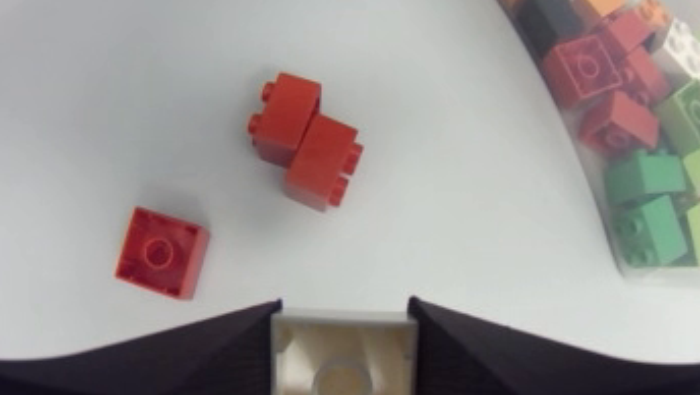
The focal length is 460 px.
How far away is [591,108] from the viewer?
0.202 metres

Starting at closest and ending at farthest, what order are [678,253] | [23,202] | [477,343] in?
[477,343] → [678,253] → [23,202]

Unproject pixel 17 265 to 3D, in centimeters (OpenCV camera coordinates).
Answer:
(-16.8, 3.5, 18.8)

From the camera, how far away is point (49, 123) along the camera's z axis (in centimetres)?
20.6

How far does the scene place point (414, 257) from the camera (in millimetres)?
209

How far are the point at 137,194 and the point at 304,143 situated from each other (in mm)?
87

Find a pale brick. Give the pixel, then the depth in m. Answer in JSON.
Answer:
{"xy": [342, 387], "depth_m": 0.092}

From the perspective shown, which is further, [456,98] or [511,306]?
[456,98]

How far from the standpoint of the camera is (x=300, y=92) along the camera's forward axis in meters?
0.189

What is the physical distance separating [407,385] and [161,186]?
0.518 feet

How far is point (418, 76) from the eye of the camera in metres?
0.230

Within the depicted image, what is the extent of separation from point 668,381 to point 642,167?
168 mm

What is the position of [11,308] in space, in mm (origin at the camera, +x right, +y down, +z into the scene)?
(-170, 57, 183)

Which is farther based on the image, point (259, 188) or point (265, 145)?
point (259, 188)

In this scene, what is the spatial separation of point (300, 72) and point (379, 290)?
112 mm

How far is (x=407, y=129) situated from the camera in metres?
0.223

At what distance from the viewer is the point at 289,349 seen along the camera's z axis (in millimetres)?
92

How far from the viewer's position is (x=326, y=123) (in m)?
0.187
